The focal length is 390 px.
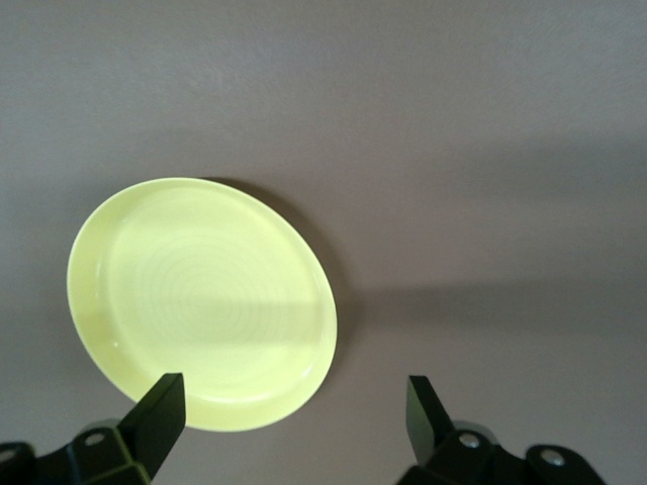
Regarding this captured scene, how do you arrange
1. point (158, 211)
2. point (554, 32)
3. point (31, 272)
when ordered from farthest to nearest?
point (31, 272) → point (158, 211) → point (554, 32)

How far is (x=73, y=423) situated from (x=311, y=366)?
0.221 metres

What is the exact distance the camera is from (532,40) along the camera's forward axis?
0.195 meters

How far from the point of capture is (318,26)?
0.676ft

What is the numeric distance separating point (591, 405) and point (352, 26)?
0.276 meters

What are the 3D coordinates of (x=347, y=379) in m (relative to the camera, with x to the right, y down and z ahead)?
(0.015, 0.095, 0.273)

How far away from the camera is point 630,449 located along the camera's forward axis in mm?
259

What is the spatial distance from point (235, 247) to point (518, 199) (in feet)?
0.561

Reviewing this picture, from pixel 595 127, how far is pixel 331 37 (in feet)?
0.482

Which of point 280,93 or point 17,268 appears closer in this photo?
point 280,93

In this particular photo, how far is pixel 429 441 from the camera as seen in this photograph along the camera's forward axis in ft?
0.385

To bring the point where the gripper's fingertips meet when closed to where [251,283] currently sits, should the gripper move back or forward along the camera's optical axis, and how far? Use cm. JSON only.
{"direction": "forward", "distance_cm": 9.3}

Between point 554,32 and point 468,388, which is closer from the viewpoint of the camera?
point 554,32

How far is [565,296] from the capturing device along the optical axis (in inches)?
9.19

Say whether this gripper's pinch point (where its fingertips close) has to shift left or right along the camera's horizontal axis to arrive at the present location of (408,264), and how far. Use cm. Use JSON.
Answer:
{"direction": "right", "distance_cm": 6.2}

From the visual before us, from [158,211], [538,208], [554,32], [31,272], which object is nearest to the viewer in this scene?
[554,32]

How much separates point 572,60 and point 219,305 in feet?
0.814

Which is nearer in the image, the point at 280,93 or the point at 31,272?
the point at 280,93

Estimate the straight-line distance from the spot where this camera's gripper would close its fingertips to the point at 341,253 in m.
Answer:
0.099

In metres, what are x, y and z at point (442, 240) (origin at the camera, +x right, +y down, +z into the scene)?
(0.069, -0.002, 0.233)

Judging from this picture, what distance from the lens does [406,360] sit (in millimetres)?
262

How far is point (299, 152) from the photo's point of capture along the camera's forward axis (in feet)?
0.749

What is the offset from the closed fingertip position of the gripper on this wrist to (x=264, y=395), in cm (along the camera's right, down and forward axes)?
(-3.4, 5.0, 11.7)

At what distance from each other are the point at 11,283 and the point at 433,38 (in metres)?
0.331

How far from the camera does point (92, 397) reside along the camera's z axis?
1.025 feet

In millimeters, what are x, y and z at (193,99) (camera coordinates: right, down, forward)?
(-77, -84, 227)

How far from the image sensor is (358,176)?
228mm
